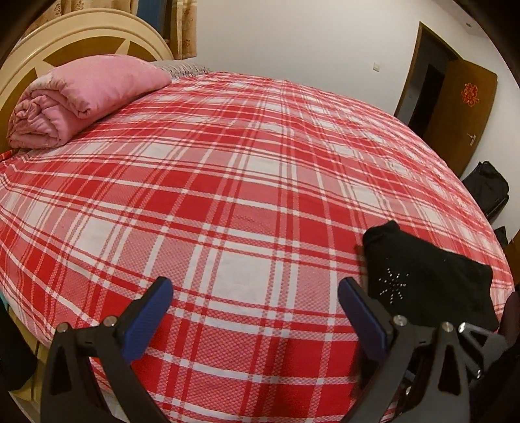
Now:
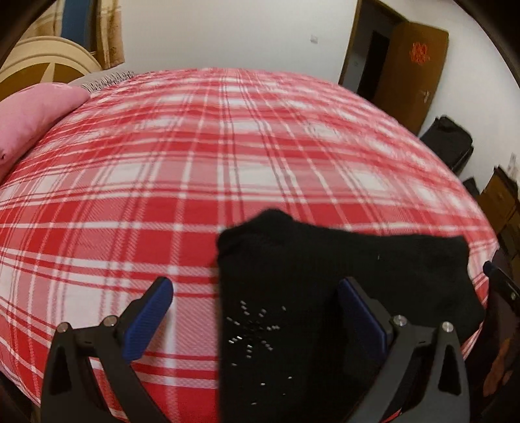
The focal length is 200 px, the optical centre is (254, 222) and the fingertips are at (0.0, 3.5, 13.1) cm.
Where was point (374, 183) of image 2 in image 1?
[435, 217]
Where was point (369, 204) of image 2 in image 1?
[433, 232]
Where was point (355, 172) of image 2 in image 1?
[423, 207]
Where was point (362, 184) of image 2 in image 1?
[428, 217]
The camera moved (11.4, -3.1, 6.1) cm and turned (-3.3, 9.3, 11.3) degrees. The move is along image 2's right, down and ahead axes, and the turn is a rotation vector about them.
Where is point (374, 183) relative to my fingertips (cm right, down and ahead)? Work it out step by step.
In image 1: (435, 217)
Lens distortion: too large to triangulate
Depth ≈ 26.3 cm
Right of the camera ≈ 18.5 cm
Down from the camera ≈ -6.0 cm
Offset = (right, down, depth) - fingertips = (18.5, -6.0, 26.3) - (0.0, 3.5, 13.1) = (18.5, -9.5, 13.2) cm
If I closed now, would that point be between the fingertips? no
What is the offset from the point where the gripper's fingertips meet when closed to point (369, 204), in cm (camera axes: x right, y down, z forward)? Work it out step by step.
In image 1: (433, 232)
Lens distortion: too large to triangulate
Depth ≈ 22.7 cm
Right of the camera ≈ 14.9 cm
Down from the camera ≈ -2.2 cm
Offset = (right, down, depth) - fingertips = (14.9, -2.2, 22.7) - (0.0, 3.5, 13.1) = (14.9, -5.7, 9.6) cm
If I closed now, would that point be between the fingertips? no
